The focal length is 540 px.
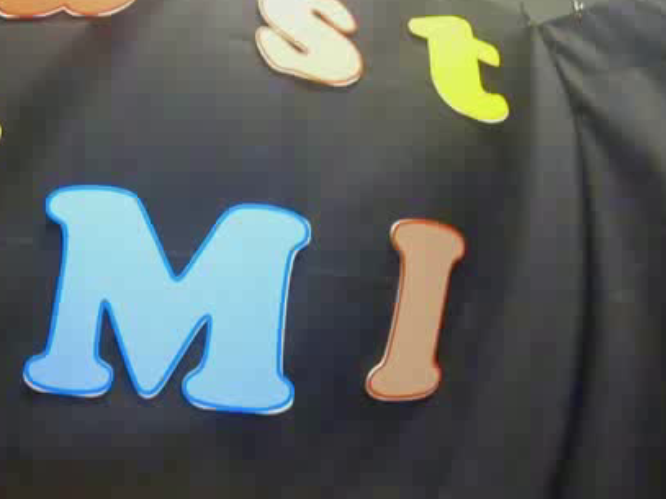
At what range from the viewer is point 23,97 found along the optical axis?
1.845 feet

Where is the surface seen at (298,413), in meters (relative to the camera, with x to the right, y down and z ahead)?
(-0.035, 0.228, 0.626)

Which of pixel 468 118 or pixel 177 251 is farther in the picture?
pixel 468 118

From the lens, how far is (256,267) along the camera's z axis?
2.067ft

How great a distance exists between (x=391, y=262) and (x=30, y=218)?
0.471 m

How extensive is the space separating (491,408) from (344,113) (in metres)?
0.534

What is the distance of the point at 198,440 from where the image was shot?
56.7 centimetres

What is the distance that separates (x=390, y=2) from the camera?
2.814ft

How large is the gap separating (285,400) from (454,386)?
26.9cm

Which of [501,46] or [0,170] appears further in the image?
[501,46]

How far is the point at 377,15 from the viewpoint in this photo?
0.832 m

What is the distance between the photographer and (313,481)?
62.3cm

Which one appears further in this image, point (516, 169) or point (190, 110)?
point (516, 169)

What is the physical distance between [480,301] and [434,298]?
94 mm

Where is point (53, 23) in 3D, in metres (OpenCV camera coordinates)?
(-0.345, -0.380, 0.601)

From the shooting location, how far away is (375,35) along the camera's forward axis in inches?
32.05

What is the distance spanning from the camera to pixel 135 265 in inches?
22.38

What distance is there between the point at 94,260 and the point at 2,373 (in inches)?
7.34

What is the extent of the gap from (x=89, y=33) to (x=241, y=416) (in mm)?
615

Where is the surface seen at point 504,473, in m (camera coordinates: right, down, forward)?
(0.321, 0.383, 0.772)

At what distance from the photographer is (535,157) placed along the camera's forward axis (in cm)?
91.2
